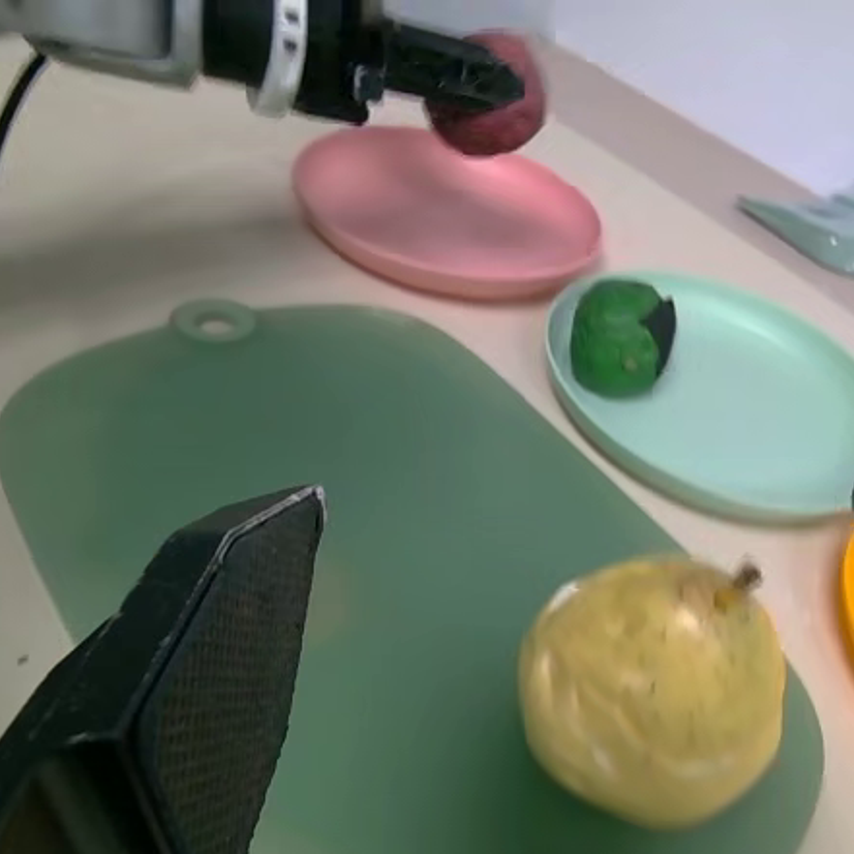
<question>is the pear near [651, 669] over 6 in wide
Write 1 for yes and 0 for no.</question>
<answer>0</answer>
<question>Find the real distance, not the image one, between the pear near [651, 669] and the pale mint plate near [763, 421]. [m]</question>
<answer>0.244 m.</answer>
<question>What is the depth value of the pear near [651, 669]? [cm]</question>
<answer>18.6 cm.</answer>
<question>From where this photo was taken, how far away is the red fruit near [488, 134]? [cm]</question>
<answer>37.7 cm.</answer>
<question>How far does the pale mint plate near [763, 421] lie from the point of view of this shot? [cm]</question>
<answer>39.8 cm.</answer>
